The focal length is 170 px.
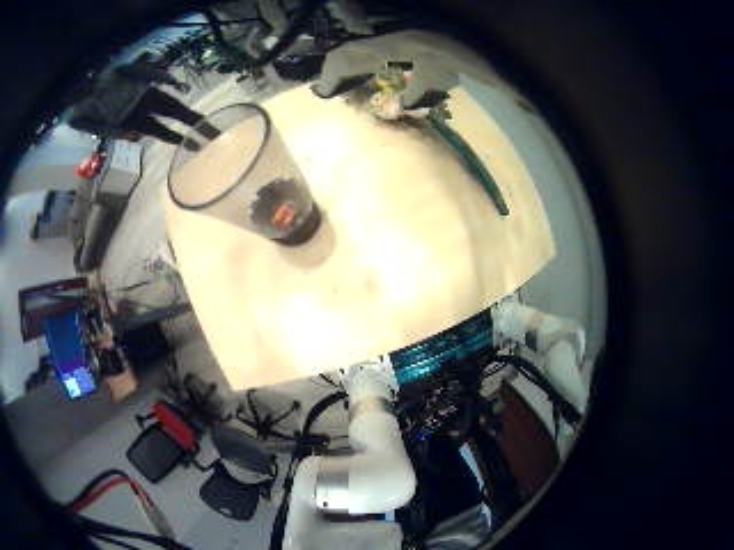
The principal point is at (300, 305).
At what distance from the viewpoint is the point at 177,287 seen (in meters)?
1.349

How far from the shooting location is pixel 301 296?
0.371 m

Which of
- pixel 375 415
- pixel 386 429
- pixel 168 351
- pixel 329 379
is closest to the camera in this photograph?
pixel 386 429

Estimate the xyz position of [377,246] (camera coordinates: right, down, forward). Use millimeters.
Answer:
(156, -118, 315)

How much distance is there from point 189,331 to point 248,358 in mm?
1314

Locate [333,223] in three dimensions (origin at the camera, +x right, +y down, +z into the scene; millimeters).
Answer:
(71, -167, 327)

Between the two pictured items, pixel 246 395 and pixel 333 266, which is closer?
pixel 333 266

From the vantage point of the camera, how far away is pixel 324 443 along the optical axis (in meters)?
1.208

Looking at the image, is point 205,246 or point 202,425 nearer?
point 205,246

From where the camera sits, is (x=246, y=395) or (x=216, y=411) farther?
(x=216, y=411)

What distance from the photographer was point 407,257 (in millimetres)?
303

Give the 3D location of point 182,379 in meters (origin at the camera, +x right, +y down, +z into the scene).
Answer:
(-1.299, 0.830, 1.588)

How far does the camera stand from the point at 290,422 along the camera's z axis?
134.5 cm

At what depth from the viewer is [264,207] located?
16.2 cm

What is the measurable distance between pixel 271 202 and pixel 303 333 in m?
0.285

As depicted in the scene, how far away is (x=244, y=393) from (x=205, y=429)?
2.442ft

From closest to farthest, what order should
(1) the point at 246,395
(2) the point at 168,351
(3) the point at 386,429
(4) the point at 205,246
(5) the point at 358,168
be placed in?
(3) the point at 386,429 → (5) the point at 358,168 → (4) the point at 205,246 → (1) the point at 246,395 → (2) the point at 168,351

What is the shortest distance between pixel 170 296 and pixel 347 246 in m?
1.688

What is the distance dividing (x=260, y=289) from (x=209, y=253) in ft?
0.582

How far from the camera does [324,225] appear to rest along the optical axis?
33.3cm

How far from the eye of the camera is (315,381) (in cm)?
121.7

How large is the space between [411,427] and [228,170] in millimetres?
777

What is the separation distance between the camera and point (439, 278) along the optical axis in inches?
11.48
